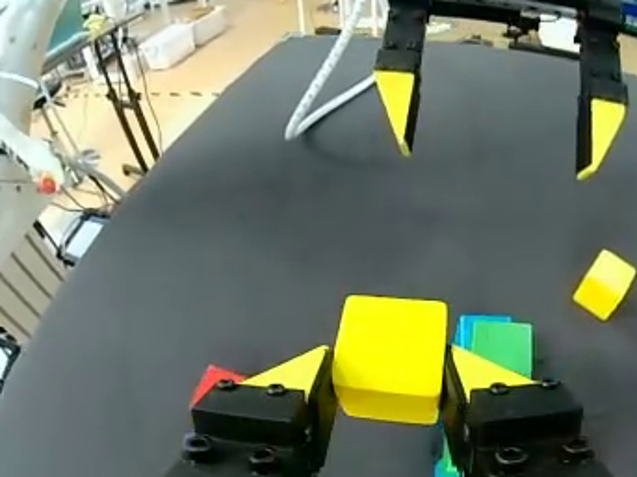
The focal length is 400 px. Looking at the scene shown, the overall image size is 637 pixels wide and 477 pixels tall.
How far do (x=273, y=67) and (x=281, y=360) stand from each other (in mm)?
434

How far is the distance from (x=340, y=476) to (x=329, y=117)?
348mm

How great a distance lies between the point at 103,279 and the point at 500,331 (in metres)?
0.312

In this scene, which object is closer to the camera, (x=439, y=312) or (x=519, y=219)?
(x=439, y=312)

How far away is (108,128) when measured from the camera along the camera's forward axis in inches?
86.33

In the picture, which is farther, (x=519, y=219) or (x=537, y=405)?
(x=519, y=219)

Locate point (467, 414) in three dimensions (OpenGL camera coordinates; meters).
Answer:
(0.028, -0.037, -0.070)

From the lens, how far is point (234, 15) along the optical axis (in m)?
3.332

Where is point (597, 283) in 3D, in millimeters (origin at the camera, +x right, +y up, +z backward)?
(177, -33, -207)

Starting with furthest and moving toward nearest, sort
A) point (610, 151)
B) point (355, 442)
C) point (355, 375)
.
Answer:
point (610, 151) > point (355, 442) > point (355, 375)

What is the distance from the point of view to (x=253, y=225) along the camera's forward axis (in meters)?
0.325

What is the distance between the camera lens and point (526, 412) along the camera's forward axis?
0.063 meters

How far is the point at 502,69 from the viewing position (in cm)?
45.4

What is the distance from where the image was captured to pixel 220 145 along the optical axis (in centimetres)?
41.2

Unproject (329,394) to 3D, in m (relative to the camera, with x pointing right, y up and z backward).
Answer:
(0.002, -0.041, -0.099)

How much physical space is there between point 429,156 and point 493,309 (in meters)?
0.169

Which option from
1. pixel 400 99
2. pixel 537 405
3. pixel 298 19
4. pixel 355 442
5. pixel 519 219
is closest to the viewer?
pixel 537 405

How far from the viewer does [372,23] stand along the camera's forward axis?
8.549ft

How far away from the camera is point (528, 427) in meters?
0.062

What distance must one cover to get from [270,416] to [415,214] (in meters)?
0.257

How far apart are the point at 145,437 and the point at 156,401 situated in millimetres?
27

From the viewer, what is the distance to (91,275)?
315 mm

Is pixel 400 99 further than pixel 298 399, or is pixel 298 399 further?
pixel 400 99
